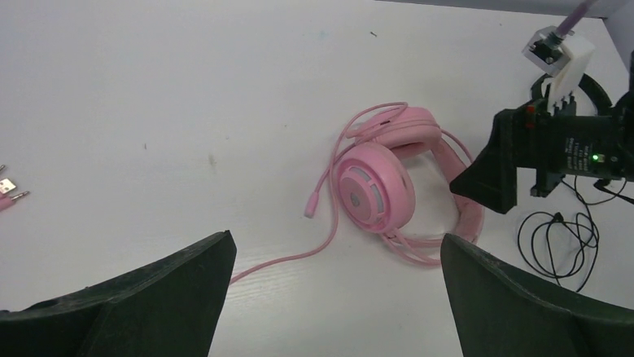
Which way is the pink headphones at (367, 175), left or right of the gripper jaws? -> right
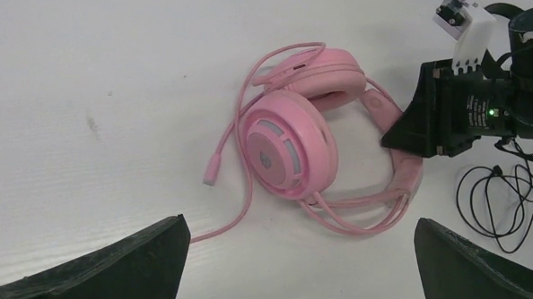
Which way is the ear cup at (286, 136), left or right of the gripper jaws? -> left
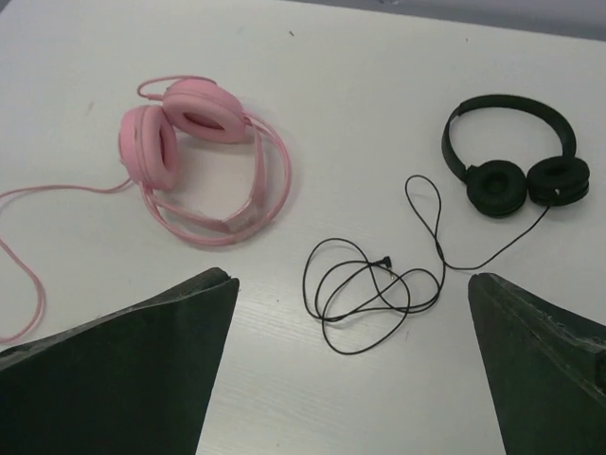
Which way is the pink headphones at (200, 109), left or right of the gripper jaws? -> left
